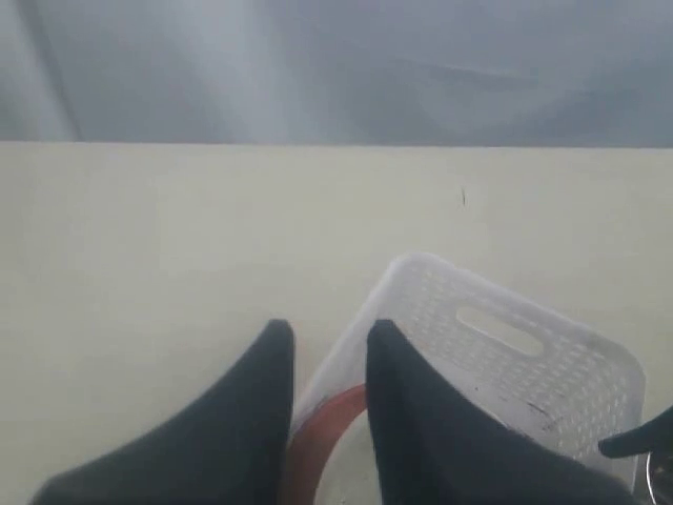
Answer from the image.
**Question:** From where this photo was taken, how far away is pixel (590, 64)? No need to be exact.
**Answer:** ~771 mm

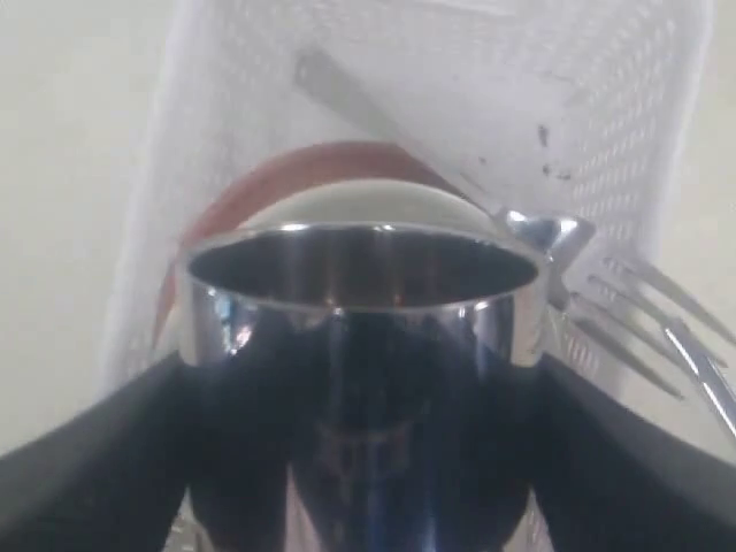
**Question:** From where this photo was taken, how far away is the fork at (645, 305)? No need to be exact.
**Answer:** ~240 mm

